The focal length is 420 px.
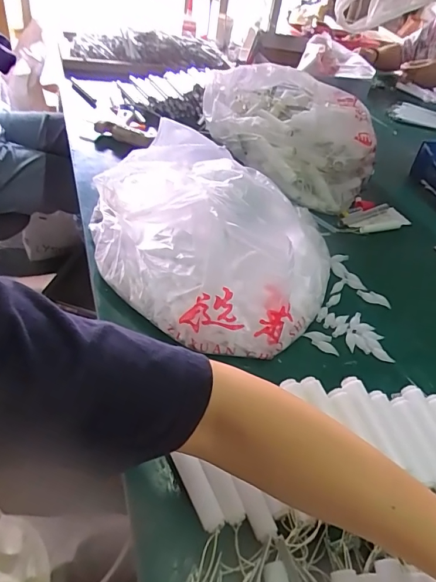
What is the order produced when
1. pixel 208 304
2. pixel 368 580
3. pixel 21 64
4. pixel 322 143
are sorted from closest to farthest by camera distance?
pixel 368 580, pixel 208 304, pixel 322 143, pixel 21 64

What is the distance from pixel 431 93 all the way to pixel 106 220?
1.29 metres

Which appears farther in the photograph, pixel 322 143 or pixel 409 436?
pixel 322 143

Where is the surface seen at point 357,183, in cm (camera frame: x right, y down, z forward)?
(25.8, -19.7, 77.7)

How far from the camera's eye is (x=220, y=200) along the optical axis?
43.8 cm

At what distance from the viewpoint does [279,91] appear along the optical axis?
2.797 ft

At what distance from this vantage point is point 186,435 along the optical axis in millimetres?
265

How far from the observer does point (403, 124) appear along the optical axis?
1.21 m

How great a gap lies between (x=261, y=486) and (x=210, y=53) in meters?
1.30

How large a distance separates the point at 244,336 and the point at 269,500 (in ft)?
0.56

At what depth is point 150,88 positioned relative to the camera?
97.3 cm

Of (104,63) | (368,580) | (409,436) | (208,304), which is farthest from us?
(104,63)

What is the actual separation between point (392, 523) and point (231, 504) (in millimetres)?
129

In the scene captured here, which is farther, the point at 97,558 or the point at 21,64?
the point at 21,64

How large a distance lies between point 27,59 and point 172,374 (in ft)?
5.67

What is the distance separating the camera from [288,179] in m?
0.72

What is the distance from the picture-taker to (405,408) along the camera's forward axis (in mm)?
402

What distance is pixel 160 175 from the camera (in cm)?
48.1

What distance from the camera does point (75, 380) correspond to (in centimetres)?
23.0

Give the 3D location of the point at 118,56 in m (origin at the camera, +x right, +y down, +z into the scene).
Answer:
(-0.276, -0.647, 1.165)

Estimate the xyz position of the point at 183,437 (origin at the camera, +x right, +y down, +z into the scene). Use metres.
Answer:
(-0.022, 0.092, 0.266)

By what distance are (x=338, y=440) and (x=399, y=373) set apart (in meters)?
0.26

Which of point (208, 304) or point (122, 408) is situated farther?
point (208, 304)
